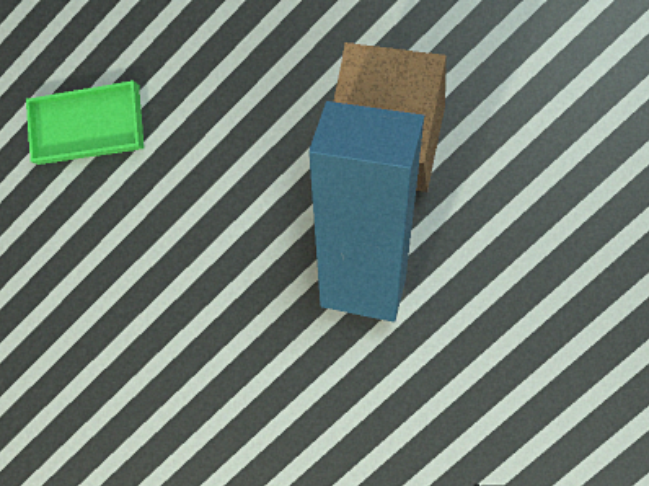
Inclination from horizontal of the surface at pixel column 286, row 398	0°
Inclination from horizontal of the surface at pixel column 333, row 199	60°
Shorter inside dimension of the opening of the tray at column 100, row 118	4.1 centimeters
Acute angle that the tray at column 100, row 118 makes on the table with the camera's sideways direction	5°
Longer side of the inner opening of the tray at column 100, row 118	7.8 centimeters
